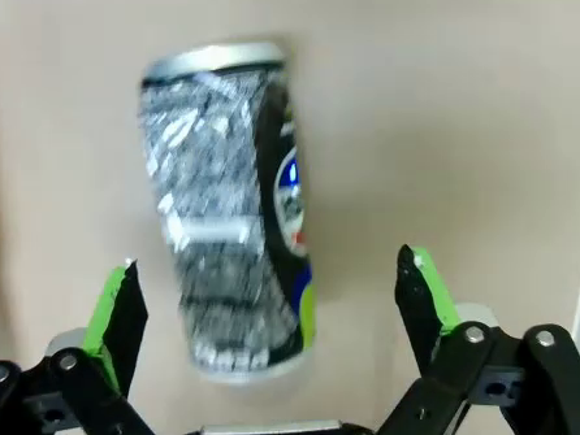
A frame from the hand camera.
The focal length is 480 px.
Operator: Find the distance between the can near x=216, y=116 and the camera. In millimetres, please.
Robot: Approximately 147 mm
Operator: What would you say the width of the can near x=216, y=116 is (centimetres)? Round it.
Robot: Approximately 5 cm
